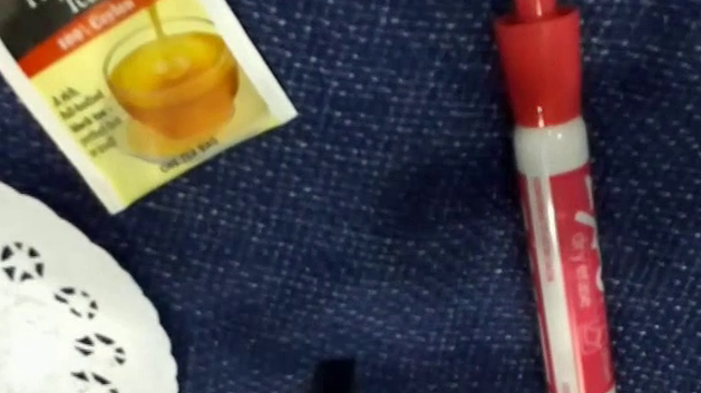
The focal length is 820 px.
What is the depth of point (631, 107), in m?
0.184
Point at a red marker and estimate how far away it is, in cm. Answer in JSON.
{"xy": [535, 33], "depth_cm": 16.4}
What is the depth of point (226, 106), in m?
0.186
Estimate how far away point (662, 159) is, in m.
0.190
